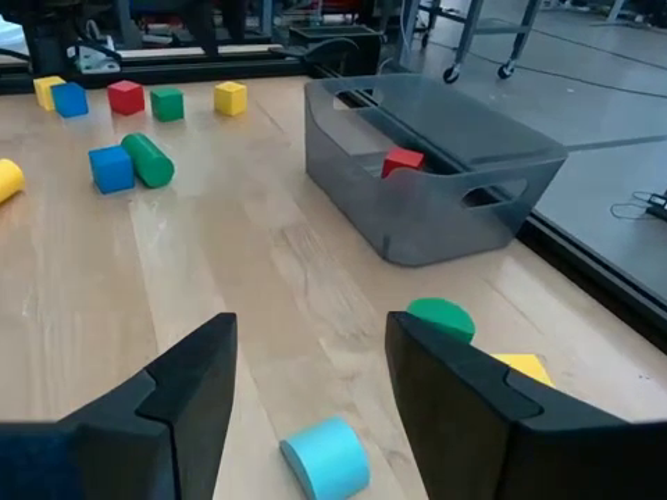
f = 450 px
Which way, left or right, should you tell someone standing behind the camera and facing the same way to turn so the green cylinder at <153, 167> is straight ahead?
left
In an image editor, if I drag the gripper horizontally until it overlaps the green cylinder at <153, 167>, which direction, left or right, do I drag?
left
